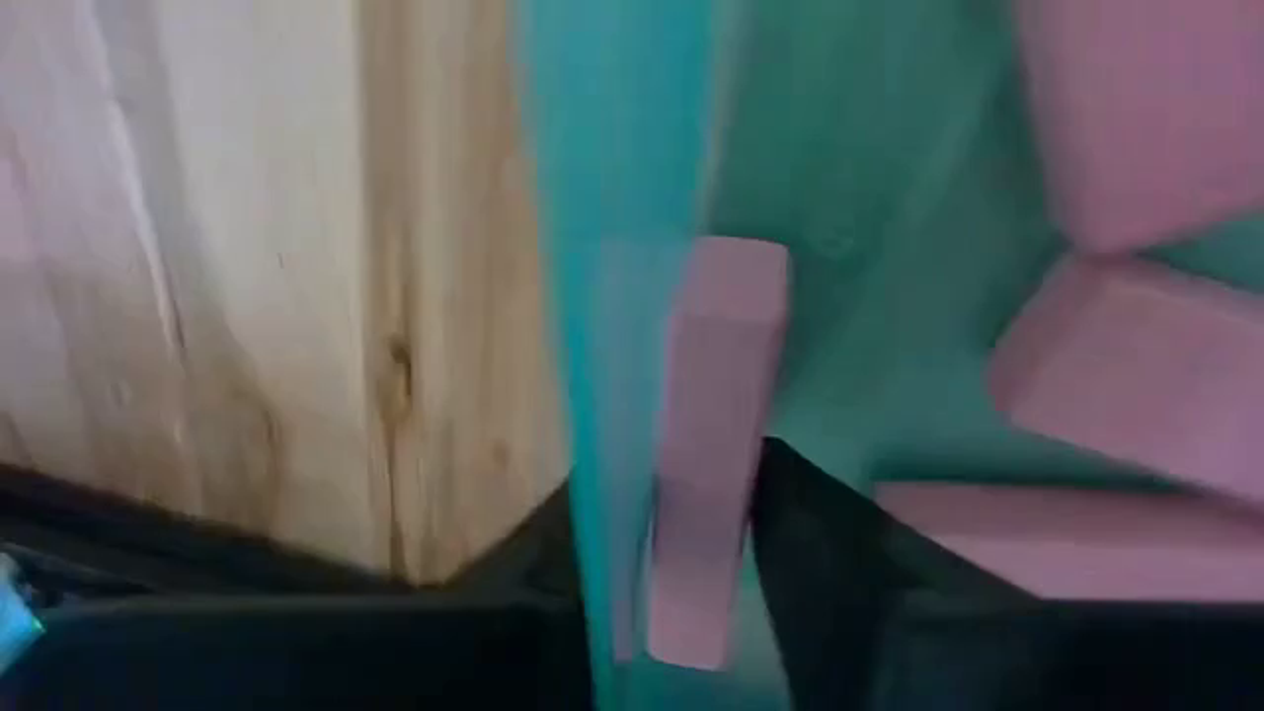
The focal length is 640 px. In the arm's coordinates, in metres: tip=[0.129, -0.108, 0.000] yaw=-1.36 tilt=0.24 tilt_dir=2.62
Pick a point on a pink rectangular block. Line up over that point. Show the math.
Pink rectangular block: at (1126, 376)
Where the gripper would land: (695, 472)
Gap right in the picture ≈ 0.061 m
Gap up in the picture ≈ 0.024 m
Picture right, in the arm's axes = (cos(yaw), sin(yaw)) = (cos(-1.36), sin(-1.36)) = (0.209, -0.978)
Picture up, in the arm's axes = (-sin(yaw), cos(yaw)) = (0.978, 0.209)
Move = gap right × picture right + gap up × picture up = 0.061 × (0.209, -0.978) + 0.024 × (0.978, 0.209) = (0.036, -0.055) m
Goal = tip + move = (0.129, -0.108) + (0.036, -0.055) = (0.165, -0.163) m
Length of the move = √(0.036² + (-0.055)²) = 0.066 m
Lined up before the move (within 0.02 m)? 0.066 ≥ 0.02, so no
